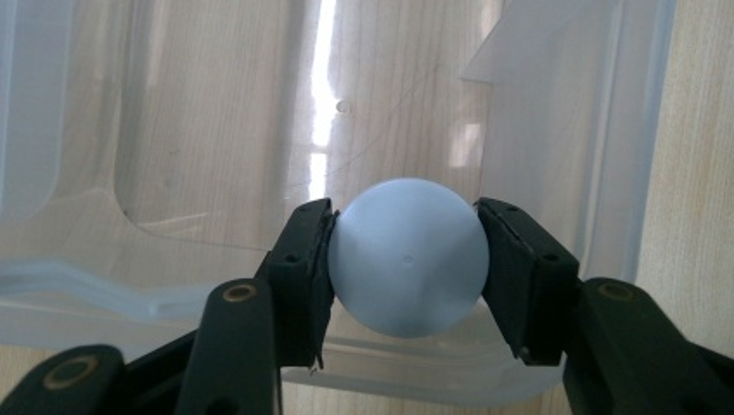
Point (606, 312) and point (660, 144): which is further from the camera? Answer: point (660, 144)
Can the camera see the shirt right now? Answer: nope
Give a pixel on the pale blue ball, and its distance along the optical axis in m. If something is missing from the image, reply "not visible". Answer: (407, 256), 0.084m
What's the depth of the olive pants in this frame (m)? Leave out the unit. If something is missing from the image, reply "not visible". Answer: not visible
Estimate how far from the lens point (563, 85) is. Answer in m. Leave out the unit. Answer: 0.174
